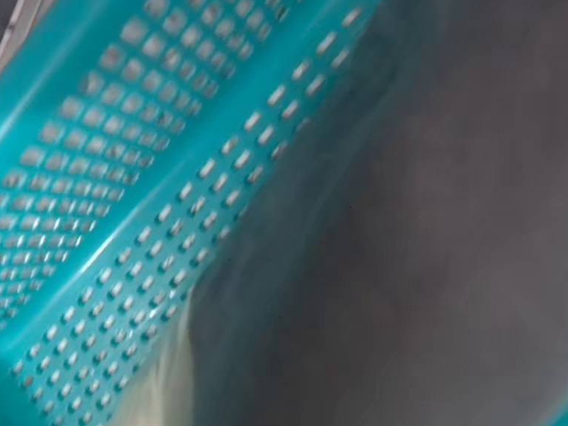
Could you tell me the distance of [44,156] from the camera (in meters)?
0.163

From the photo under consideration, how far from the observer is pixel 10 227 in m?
0.179

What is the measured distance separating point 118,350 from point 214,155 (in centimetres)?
11.0

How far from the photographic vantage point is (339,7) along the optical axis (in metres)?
0.228

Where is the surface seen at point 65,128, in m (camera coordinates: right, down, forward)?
(-0.075, -0.027, 0.160)

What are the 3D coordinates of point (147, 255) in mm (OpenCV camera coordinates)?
(-72, 21, 249)

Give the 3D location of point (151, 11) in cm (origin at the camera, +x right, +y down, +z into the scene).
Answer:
(-4.2, -5.9, 15.1)

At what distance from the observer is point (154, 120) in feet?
0.667

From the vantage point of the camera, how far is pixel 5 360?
0.844 ft

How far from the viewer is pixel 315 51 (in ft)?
0.761

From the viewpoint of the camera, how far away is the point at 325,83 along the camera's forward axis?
0.233 metres

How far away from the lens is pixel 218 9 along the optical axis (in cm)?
17.7

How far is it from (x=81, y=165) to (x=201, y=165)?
0.067 metres

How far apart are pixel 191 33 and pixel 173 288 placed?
0.123 m

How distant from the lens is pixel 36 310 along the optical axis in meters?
0.251
